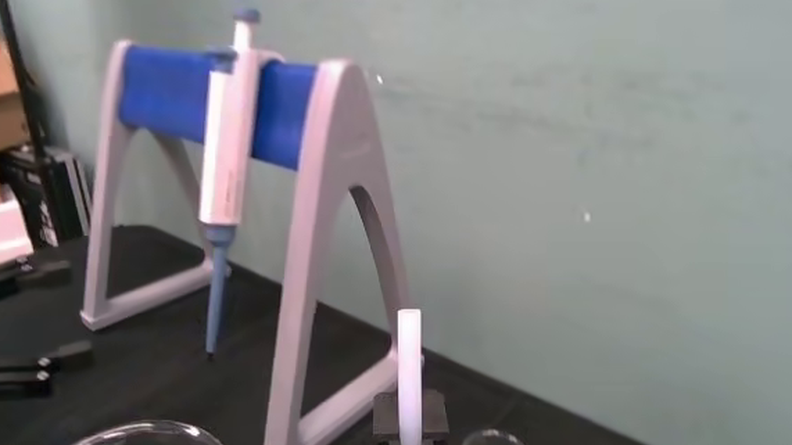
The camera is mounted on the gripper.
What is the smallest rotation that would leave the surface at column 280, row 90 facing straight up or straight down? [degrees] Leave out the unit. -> 77
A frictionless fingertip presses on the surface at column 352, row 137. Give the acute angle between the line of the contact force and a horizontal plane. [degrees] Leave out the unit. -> 1
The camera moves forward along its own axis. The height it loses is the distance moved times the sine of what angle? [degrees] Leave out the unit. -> 23
